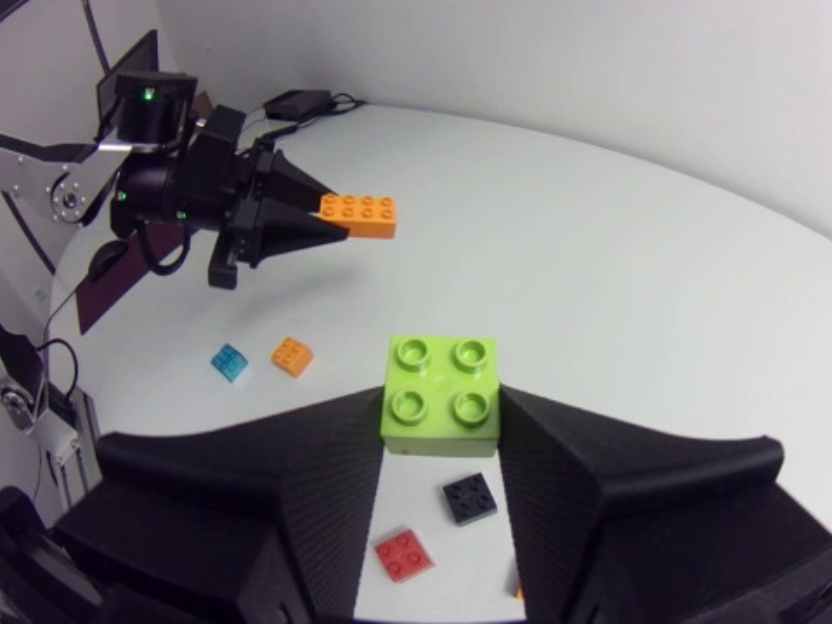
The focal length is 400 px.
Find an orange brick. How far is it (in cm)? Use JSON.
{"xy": [363, 214], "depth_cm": 31.4}
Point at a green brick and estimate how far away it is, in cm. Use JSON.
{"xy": [439, 416], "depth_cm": 10.1}
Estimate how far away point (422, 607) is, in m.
0.22
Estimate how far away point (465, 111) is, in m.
0.80
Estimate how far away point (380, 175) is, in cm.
65.0
